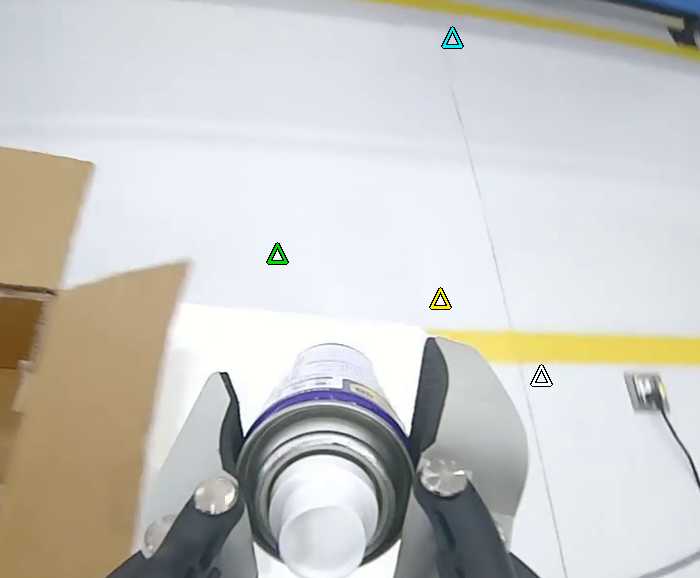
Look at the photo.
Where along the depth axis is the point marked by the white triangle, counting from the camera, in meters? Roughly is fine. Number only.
1.2

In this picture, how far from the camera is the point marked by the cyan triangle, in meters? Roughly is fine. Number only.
2.0

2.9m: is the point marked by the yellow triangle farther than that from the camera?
No

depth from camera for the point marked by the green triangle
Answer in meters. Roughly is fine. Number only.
1.3

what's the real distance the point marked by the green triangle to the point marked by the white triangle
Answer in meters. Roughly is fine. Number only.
0.8

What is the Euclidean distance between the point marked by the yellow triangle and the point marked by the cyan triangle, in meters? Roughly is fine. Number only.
1.2

